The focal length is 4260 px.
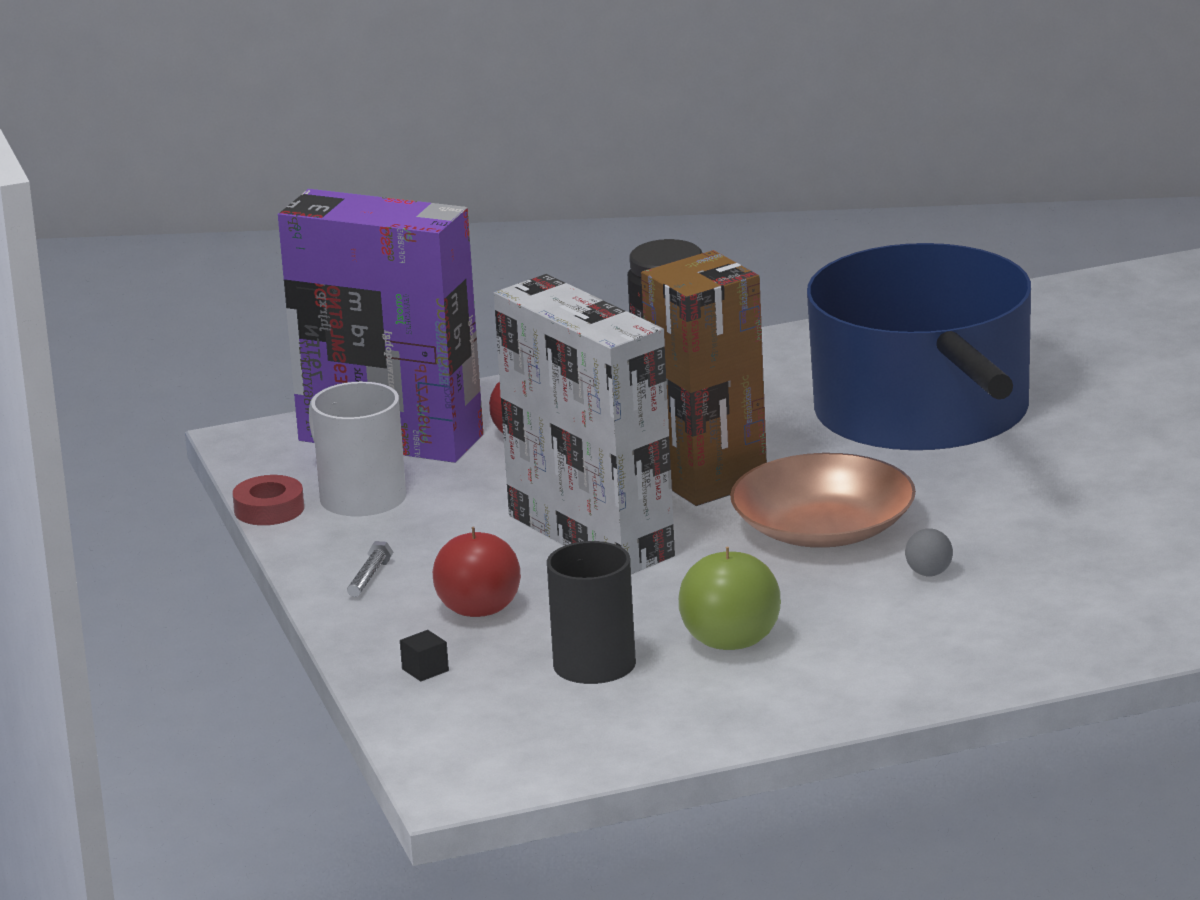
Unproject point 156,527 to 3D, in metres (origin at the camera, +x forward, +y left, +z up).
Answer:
(5.371, 0.559, -0.098)

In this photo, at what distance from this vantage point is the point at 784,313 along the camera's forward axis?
5.866 meters

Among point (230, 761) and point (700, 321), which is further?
point (230, 761)

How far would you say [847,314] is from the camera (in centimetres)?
389.2

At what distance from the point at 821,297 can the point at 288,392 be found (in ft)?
6.447

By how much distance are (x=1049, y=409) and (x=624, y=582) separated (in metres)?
0.599

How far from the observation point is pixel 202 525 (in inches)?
211.38

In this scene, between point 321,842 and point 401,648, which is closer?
point 401,648

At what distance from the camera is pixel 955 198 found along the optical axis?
617.7cm

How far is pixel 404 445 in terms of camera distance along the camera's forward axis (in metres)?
3.802

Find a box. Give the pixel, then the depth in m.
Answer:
(585, 419), 3.543 m

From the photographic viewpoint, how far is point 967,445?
3.767m

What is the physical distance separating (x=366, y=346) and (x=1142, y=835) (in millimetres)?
1236

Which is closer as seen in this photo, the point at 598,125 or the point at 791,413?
the point at 791,413

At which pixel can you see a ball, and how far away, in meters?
(929, 552), 3.523 meters

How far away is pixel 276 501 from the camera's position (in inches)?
145.46

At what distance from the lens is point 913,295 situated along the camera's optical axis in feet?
12.821

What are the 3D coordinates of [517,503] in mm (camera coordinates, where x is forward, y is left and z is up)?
(3670, 71, -46)

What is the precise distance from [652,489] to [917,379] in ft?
1.000
